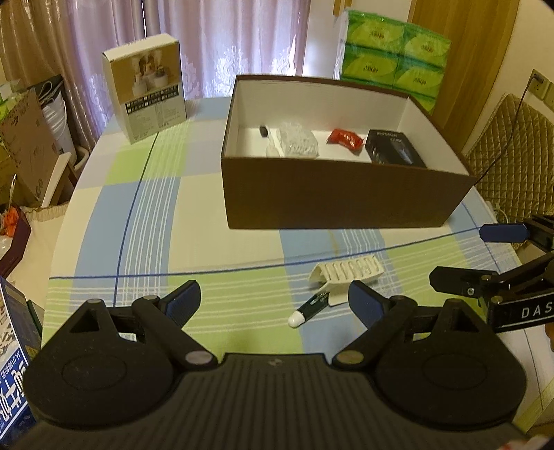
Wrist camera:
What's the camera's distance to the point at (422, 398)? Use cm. 4.0 centimetres
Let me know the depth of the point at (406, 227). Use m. 0.358 metres
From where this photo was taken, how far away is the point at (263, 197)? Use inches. 11.4 inches
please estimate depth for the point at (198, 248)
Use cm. 31.7 centimetres
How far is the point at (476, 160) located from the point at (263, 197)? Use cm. 90.8 centimetres
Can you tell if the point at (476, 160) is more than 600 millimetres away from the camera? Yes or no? yes
